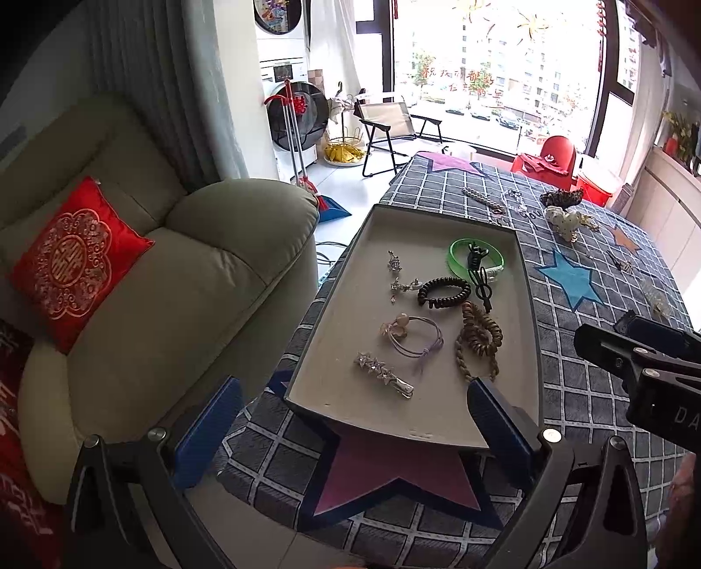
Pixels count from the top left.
1. Which one is deeper in the image, the spot at (385, 392) or the spot at (507, 155)?
spot at (507, 155)
2. The spot at (350, 195) — depth in feet? Leave out the unit.
5.1
3. Report the depth value at the spot at (368, 323). Give it in feet. Leave out the unit.
0.9
4. Is the spot at (540, 148) out past 2 ft from the camera? (yes/no)
Yes.
5. What is the distance between the camera and the spot at (445, 371) in feet? Leave out the unit.
0.8
6. Quick check: how far is the spot at (445, 371) from the spot at (368, 323) in feet? Leave out the unit.
0.3
